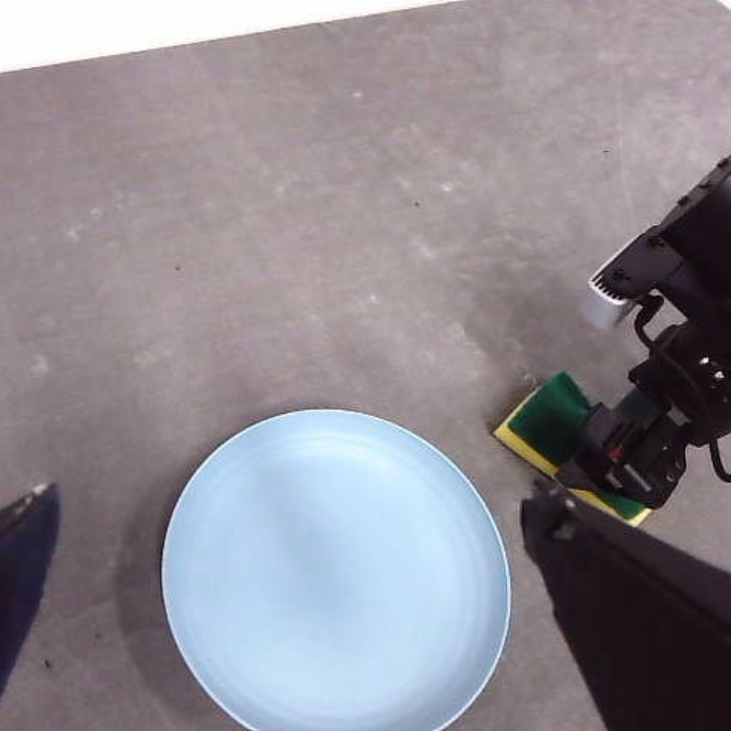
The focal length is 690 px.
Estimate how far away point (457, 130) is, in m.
0.705
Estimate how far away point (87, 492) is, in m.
0.439
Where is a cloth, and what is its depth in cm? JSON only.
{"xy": [549, 421], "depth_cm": 46.8}
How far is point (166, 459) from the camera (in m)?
0.458
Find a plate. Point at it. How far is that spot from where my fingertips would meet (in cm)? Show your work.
Where the fingertips would meet: pixel (294, 506), depth ≈ 13.3 cm
Plate: pixel (338, 570), depth ≈ 42.2 cm
Forward = object depth − fingertip depth = 42.2 − 13.3 = 28.9 cm
Right of the fingertips ≈ 2.7 cm
Down from the fingertips ≈ 9.7 cm
Straight-line distance = √(forward² + right² + down²) = √(28.9² + 2.7² + 9.7²) = 30.6 cm
